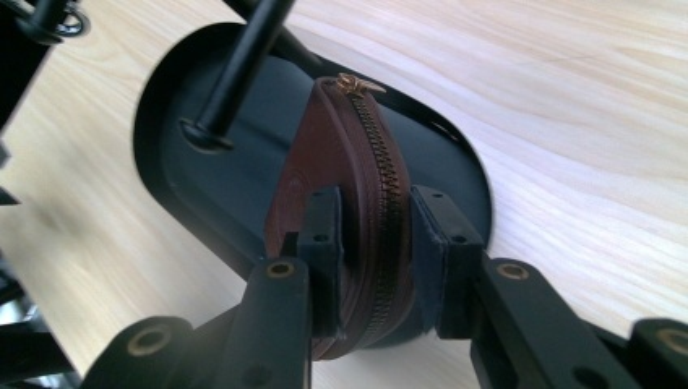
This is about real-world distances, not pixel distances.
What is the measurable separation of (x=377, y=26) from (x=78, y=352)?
14.59 inches

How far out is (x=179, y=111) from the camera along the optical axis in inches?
12.27

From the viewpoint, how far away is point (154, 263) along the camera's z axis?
0.294m

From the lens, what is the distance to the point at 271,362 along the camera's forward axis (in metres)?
0.049

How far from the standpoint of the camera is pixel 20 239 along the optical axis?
0.365 metres

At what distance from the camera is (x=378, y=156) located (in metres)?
0.108

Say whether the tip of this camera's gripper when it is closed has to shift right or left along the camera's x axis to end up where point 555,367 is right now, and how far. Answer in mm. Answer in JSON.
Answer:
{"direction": "right", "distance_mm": 20}

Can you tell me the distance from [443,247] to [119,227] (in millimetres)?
329

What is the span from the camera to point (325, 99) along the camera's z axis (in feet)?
0.421

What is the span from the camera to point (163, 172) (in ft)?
1.004

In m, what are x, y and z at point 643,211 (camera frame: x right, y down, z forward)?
(0.158, 0.009, 0.184)

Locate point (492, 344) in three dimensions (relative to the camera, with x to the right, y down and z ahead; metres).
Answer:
(0.029, 0.029, 0.068)

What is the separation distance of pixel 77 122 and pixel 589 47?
17.65 inches

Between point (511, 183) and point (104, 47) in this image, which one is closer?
point (511, 183)

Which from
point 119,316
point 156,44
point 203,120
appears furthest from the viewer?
point 156,44

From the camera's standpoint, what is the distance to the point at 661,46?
19.2 cm

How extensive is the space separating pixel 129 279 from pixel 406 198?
29.0 cm

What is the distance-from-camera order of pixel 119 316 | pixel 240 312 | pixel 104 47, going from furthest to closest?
pixel 104 47 > pixel 119 316 > pixel 240 312

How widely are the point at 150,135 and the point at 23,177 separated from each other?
0.657 feet

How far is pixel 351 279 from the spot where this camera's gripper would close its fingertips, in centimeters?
2.1

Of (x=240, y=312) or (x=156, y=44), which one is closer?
(x=240, y=312)

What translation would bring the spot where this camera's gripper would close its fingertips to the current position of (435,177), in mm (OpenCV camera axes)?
(49, -17, 109)

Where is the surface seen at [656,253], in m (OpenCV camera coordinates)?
(0.160, 0.031, 0.179)

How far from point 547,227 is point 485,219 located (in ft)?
0.108

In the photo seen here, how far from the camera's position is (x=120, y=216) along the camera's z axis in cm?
31.7

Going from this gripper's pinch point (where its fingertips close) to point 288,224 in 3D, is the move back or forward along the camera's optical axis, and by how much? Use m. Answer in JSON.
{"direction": "forward", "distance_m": 0.055}

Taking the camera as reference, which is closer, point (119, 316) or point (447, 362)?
point (447, 362)
